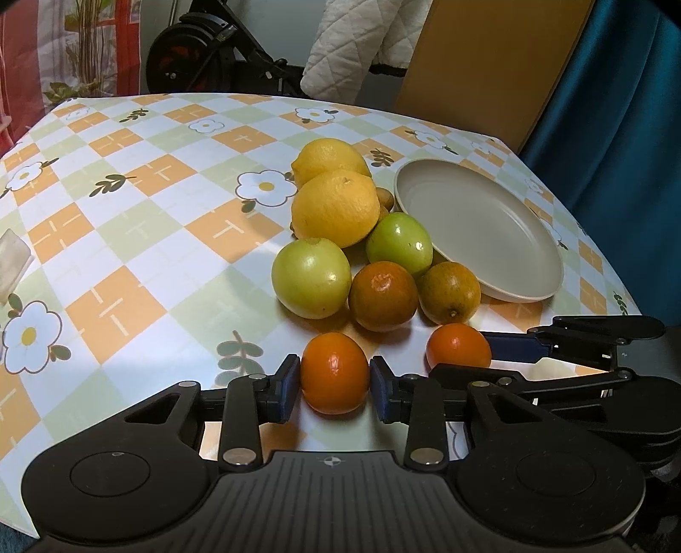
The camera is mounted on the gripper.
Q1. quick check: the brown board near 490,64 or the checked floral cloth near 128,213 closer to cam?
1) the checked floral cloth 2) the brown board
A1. 1

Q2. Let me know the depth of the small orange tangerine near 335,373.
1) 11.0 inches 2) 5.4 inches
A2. 2

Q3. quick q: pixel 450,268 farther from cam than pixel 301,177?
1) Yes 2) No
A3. 2

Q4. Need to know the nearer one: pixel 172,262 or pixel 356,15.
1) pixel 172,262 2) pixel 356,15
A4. 1

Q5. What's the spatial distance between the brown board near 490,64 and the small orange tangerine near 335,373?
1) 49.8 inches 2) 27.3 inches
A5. 2

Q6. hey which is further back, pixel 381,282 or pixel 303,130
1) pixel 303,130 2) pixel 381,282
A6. 1

